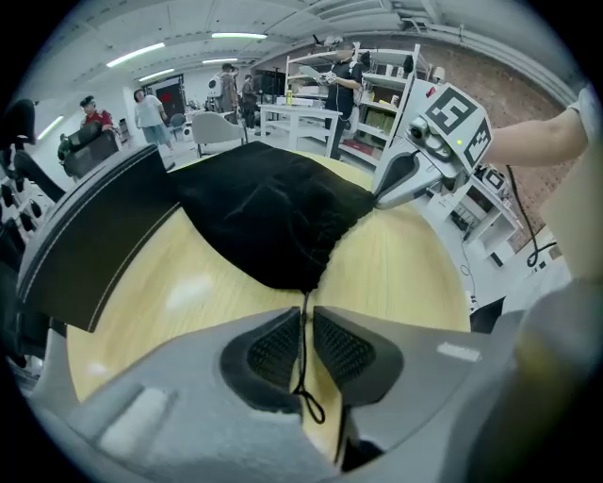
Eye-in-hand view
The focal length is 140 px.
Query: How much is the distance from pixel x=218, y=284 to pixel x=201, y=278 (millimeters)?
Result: My estimate is 18 mm.
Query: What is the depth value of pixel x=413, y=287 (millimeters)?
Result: Depth: 125 mm.
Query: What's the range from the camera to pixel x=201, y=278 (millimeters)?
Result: That's 109 mm.
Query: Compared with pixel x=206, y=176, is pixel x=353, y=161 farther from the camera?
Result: Yes.
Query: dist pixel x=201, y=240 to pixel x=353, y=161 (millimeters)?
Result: Straight line: 2684 mm.
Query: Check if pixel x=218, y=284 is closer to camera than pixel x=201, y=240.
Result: Yes.
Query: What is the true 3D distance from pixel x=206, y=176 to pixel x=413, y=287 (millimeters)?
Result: ~327 mm
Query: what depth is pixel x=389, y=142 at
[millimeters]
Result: Close to 1648 mm.
